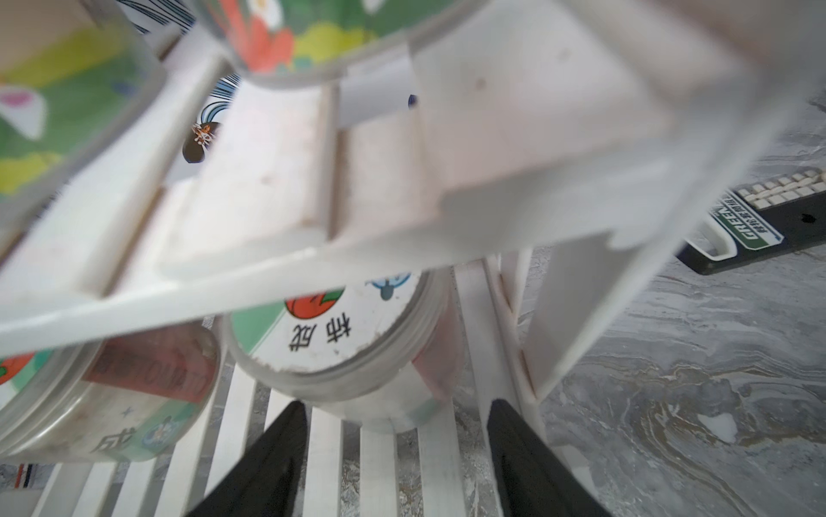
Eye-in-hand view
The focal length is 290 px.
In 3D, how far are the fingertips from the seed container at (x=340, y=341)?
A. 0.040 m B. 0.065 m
A
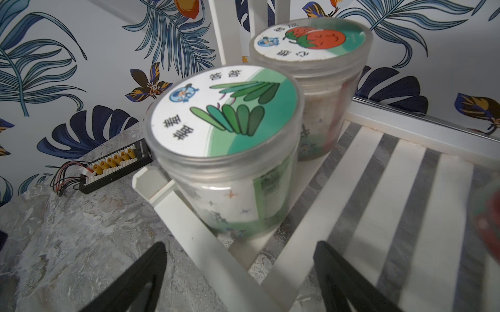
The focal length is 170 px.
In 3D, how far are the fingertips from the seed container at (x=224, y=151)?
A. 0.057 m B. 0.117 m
A
